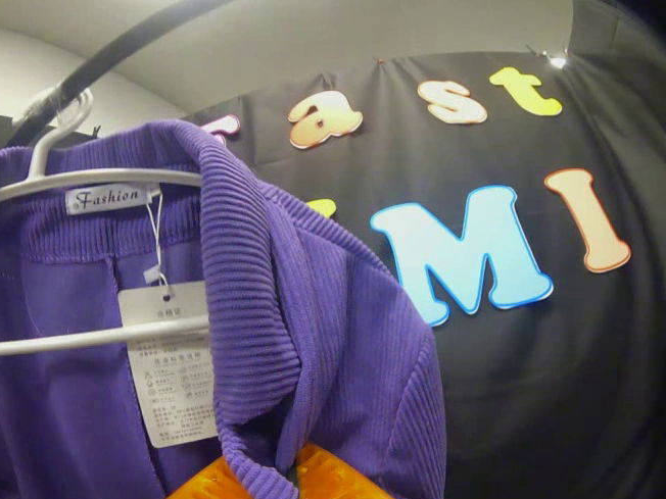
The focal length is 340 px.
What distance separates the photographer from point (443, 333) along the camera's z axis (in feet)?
2.02

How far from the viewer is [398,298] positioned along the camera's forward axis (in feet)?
0.52

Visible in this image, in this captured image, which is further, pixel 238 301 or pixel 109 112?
pixel 109 112

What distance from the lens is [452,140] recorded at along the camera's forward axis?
79.9 centimetres

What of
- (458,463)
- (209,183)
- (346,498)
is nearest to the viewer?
(346,498)

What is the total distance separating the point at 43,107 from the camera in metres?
0.13

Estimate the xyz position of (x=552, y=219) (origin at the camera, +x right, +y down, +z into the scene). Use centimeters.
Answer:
(52.4, -9.5, 64.7)

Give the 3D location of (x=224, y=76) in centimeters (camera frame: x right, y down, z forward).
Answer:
(-76.0, -157.4, 212.8)

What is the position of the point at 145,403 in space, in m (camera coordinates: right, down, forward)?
(-0.086, 0.082, 0.119)

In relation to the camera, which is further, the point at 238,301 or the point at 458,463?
the point at 458,463

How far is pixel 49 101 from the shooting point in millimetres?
131

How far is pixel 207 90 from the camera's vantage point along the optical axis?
2247 mm

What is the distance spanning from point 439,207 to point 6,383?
0.79 m

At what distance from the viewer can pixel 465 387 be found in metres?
0.56

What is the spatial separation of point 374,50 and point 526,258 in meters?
2.28

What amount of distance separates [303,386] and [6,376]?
15.2cm

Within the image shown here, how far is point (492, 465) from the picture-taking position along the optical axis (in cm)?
46.8

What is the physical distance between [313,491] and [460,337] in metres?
0.59

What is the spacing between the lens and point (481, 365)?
565mm

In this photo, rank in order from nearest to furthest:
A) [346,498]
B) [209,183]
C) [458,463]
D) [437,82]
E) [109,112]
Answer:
[346,498] → [209,183] → [458,463] → [437,82] → [109,112]

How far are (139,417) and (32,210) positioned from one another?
140mm

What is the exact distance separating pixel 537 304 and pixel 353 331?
61.3cm

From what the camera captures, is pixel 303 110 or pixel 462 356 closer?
pixel 462 356
